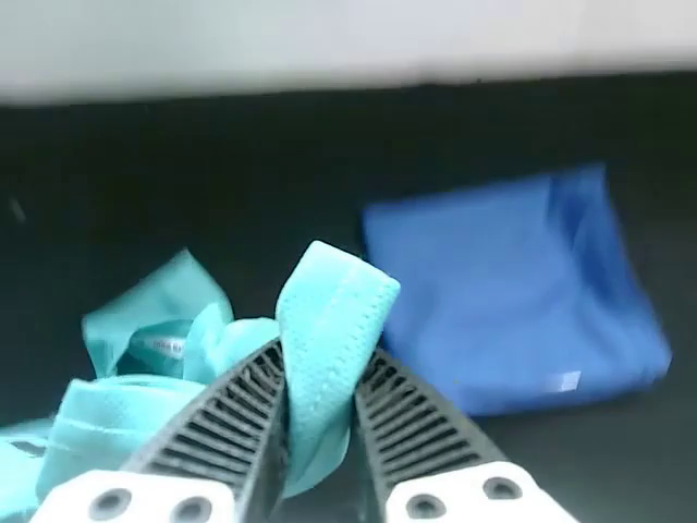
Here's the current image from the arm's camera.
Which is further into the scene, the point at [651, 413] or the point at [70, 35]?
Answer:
the point at [70, 35]
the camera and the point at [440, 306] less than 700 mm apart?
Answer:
yes
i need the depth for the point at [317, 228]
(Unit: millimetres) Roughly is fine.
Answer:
roughly 397 mm
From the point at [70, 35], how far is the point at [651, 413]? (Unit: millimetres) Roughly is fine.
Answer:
roughly 539 mm
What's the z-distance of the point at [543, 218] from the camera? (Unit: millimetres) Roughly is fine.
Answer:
roughly 389 mm
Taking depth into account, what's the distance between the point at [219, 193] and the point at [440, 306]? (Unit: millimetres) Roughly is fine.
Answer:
roughly 205 mm
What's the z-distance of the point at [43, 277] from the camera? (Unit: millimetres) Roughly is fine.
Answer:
roughly 393 mm
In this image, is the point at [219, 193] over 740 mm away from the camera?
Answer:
no
